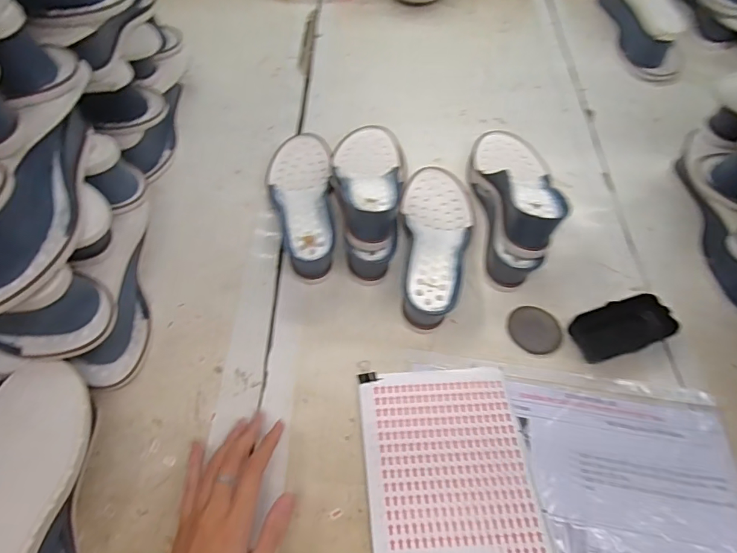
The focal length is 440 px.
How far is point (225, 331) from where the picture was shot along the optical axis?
0.48 m

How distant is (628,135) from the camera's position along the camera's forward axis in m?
0.69

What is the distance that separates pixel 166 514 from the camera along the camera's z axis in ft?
1.28

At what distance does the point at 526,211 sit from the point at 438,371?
187mm

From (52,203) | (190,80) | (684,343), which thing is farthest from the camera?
(190,80)

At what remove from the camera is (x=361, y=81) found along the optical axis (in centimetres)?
71.0

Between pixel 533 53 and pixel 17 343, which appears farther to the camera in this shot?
pixel 533 53

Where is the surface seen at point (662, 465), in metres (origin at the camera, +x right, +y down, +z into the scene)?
(0.270, 0.175, 0.441)

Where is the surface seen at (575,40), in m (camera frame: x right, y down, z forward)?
(0.360, -0.417, 0.807)

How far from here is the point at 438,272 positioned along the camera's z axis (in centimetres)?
48.7

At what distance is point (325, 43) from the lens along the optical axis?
0.76m

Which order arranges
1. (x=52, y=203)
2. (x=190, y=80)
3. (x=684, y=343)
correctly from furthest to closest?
(x=190, y=80) → (x=684, y=343) → (x=52, y=203)

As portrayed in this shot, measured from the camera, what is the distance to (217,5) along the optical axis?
77.0 cm

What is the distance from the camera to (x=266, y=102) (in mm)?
677

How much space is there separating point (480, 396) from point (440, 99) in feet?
1.52

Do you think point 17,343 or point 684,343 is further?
point 684,343

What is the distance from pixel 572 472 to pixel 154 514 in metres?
0.39

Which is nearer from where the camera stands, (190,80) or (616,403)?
(616,403)

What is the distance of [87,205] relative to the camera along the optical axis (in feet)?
1.25

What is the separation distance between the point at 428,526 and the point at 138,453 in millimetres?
280

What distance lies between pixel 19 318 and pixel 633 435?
23.87 inches

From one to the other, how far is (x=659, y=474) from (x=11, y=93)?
65.1 cm

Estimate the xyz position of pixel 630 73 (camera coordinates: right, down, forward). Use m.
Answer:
(0.422, -0.331, 0.753)
